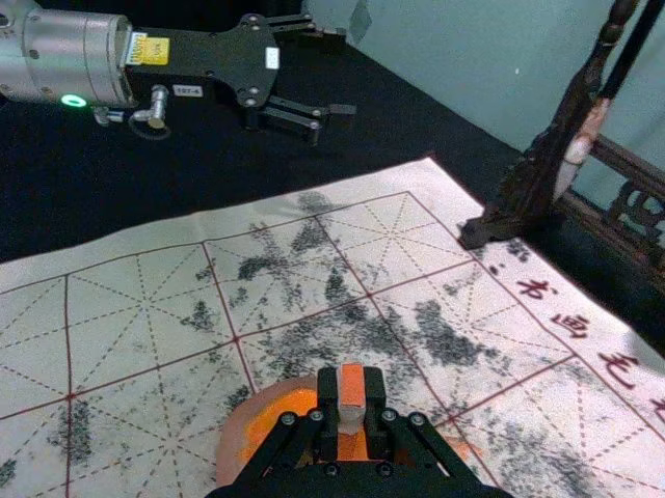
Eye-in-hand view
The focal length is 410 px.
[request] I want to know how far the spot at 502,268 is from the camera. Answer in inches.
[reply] The spot at 502,268 sits about 12.6 inches away.
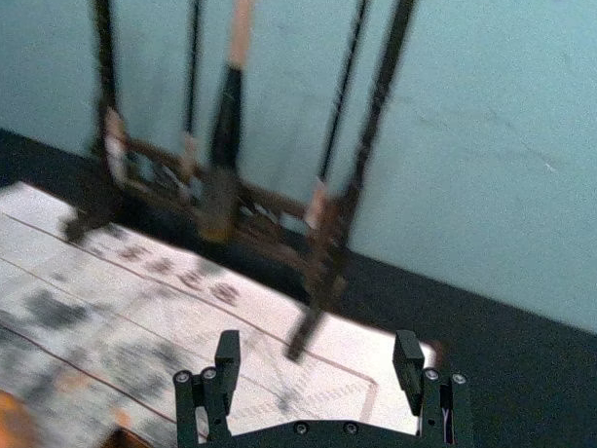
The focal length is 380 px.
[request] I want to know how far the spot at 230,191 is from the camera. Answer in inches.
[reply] The spot at 230,191 sits about 11.8 inches away.
